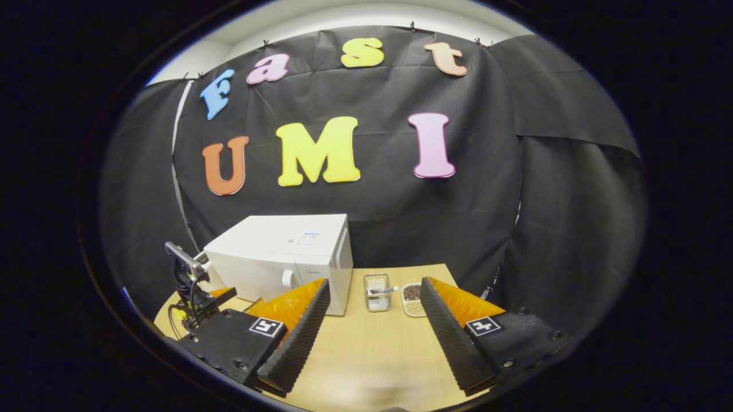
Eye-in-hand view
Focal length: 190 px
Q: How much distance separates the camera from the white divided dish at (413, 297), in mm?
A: 486 millimeters
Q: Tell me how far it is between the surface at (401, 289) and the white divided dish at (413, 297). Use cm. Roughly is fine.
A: 6 centimeters
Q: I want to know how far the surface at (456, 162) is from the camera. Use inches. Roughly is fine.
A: 26 inches
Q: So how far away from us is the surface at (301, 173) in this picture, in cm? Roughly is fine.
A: 71 centimeters
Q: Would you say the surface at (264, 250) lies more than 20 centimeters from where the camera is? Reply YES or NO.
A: YES
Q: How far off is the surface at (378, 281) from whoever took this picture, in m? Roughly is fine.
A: 0.55 meters
